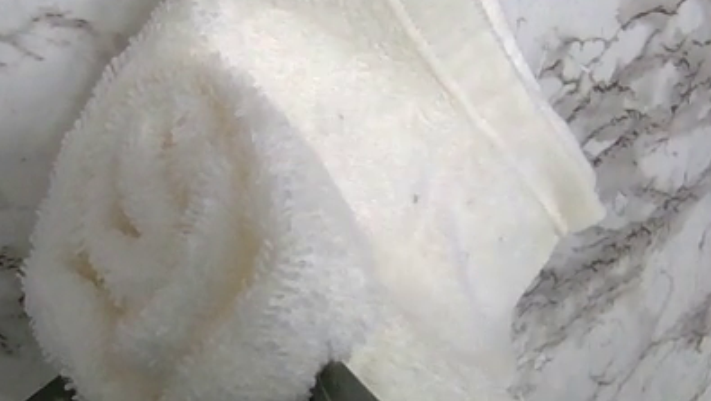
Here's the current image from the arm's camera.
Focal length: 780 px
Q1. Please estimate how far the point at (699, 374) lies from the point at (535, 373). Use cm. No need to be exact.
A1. The distance of the point at (699, 374) from the point at (535, 373) is about 19 cm.

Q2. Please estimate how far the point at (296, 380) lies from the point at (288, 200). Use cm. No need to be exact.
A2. The distance of the point at (296, 380) from the point at (288, 200) is about 3 cm.

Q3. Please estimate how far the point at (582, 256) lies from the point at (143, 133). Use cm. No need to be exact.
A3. The distance of the point at (582, 256) from the point at (143, 133) is about 22 cm.

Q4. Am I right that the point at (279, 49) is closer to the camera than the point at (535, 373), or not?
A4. Yes

